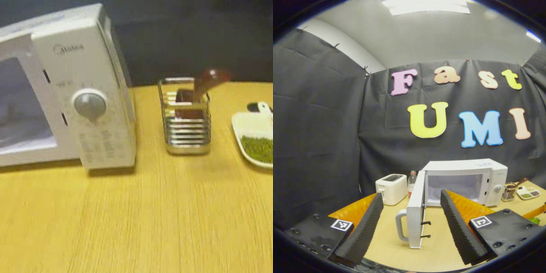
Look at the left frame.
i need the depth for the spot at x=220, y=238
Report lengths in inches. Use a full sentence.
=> The distance between the lens and the spot at x=220, y=238 is 12.1 in.
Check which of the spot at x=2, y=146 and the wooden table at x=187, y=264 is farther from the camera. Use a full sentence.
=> Of the spot at x=2, y=146 and the wooden table at x=187, y=264, the camera is farther from the spot at x=2, y=146.
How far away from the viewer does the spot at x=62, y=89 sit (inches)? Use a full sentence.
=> The camera is separated from the spot at x=62, y=89 by 13.6 in.
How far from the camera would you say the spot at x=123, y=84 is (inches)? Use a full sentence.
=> The spot at x=123, y=84 appears at a camera distance of 15.2 in.
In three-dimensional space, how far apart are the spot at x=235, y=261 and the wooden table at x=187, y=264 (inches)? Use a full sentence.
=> Going straight from the spot at x=235, y=261 to the wooden table at x=187, y=264 covers 2.2 in.
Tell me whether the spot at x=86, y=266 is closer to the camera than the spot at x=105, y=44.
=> yes
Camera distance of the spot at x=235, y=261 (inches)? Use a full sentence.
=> The depth of the spot at x=235, y=261 is 11.0 in.
